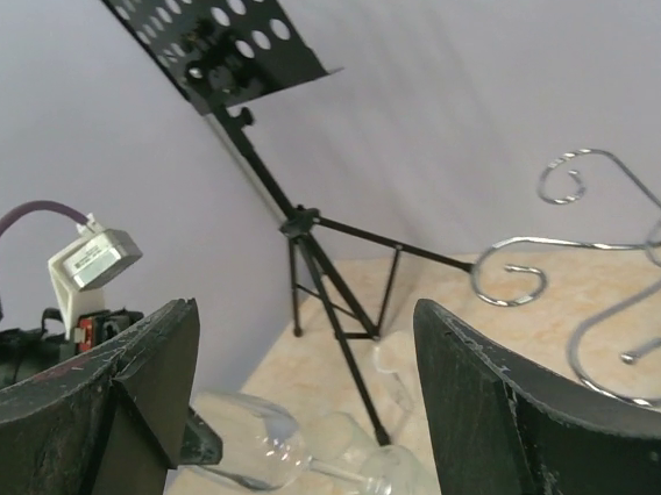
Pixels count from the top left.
Operator: Pick the nearer of the point at (x=51, y=244) and the point at (x=187, y=280). Return JSON.
Robot: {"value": "point at (x=51, y=244)"}
Operator: Can you tell how far the point at (x=240, y=186) is from the camera? I need it in m. No need to be exact. Return JSON.
Robot: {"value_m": 1.04}
Operator: Estimate the distance between the camera and the point at (x=627, y=90). I need it in m. No need to be exact. Return JSON.
Robot: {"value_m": 0.60}
Operator: Could you estimate how far the point at (x=539, y=171) is from the camera? I need it in m. No need to be exact. Return JSON.
Robot: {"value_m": 0.73}
Operator: distance camera the point at (x=28, y=156)
I need it in m. No need to be exact. Return JSON.
Robot: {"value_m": 0.76}
Operator: Depth to the point at (x=203, y=294), please. I need it in m. No need to be exact. Return JSON.
Robot: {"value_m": 0.97}
